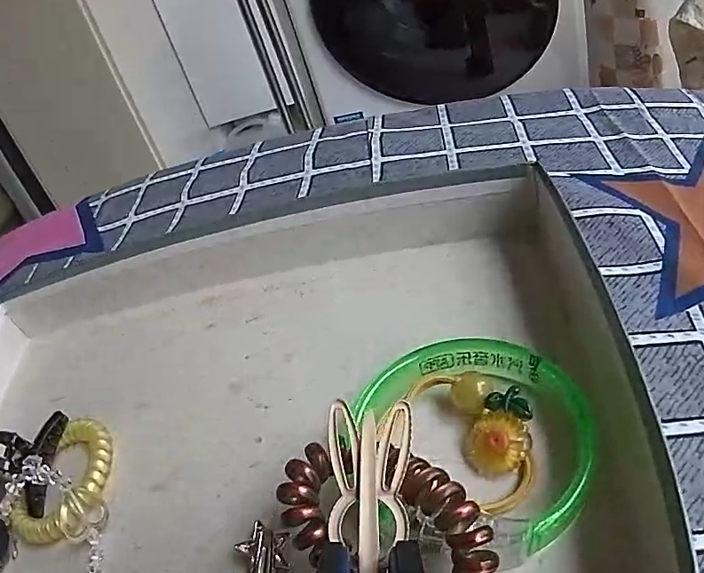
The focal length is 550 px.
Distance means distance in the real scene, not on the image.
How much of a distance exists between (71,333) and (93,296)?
2.7cm

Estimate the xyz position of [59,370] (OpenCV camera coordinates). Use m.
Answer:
(-0.151, 0.035, 0.251)

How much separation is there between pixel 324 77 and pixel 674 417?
3.708ft

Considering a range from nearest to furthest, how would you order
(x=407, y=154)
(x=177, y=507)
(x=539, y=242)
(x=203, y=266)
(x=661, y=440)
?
(x=661, y=440) < (x=177, y=507) < (x=539, y=242) < (x=203, y=266) < (x=407, y=154)

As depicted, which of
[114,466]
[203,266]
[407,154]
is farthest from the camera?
[407,154]

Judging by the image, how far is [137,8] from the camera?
965mm

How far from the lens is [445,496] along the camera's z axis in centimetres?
12.9

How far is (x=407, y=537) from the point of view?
0.400ft

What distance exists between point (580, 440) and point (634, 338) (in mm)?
59

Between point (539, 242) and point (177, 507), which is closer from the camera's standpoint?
point (177, 507)

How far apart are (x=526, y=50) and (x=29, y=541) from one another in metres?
1.193

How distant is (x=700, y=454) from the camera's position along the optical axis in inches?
5.50

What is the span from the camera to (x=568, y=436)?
0.494ft

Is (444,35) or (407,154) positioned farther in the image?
(444,35)

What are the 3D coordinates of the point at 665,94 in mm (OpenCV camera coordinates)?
(208, -145, 317)

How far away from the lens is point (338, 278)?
240 mm

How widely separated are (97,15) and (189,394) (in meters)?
0.873

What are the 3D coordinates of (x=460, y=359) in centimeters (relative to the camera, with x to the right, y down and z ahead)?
(3.6, 2.3, 17.7)

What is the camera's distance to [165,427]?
0.657 feet

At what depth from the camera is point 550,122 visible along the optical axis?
12.52 inches

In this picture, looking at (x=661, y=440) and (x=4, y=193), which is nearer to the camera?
(x=661, y=440)

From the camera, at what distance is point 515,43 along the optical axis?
3.466ft

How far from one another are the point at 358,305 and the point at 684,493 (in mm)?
142
